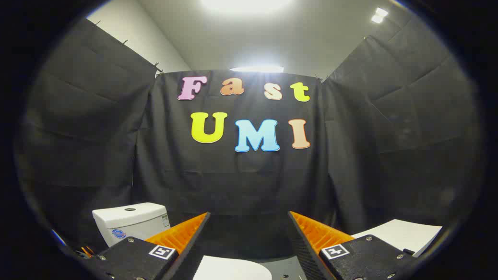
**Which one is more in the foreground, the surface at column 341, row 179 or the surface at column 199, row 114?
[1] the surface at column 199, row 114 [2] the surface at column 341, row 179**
[2]

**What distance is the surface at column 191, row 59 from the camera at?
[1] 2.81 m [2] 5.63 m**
[1]

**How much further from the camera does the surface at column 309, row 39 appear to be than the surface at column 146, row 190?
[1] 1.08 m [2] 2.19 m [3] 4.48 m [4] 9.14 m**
[1]

